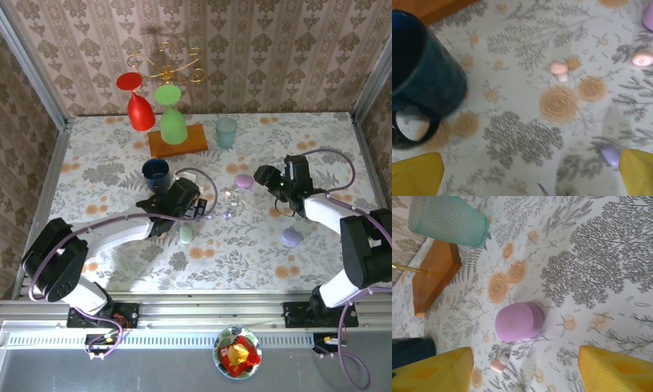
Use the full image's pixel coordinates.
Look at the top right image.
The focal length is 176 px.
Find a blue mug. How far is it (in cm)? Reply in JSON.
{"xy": [413, 73], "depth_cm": 12.9}
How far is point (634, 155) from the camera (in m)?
0.08
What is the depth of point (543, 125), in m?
0.19
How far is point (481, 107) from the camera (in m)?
0.20
